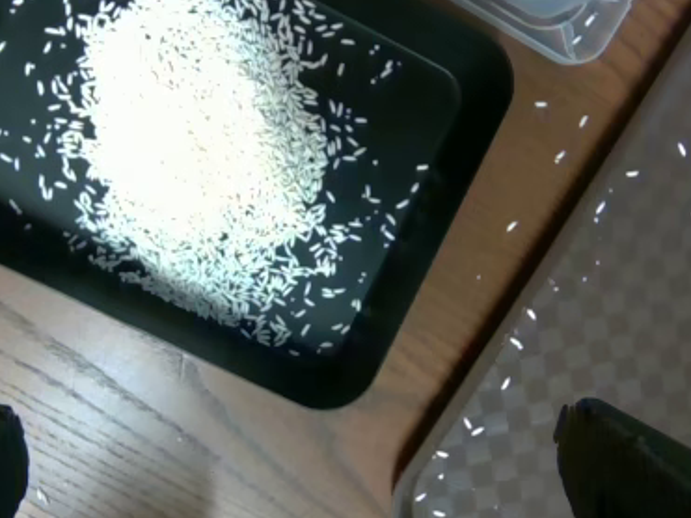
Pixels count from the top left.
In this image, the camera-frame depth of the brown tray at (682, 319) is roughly 12.6 inches.
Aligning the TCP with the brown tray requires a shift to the right.
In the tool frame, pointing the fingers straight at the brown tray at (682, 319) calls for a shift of 8.3 inches right and 4.6 inches down.
